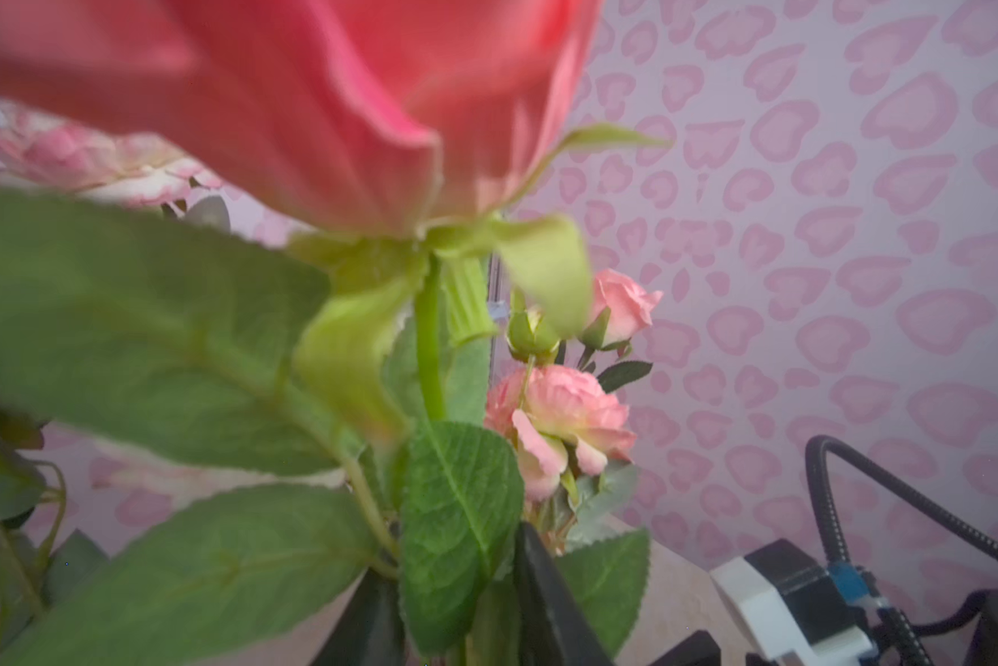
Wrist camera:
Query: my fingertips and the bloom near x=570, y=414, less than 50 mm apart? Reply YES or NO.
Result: NO.
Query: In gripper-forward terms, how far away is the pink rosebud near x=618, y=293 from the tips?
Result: Close to 7.9 in.
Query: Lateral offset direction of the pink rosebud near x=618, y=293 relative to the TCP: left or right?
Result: Right, that's it.
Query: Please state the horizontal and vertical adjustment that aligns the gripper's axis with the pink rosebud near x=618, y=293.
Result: The gripper should go 4.6 in to the right and 0.8 in down.
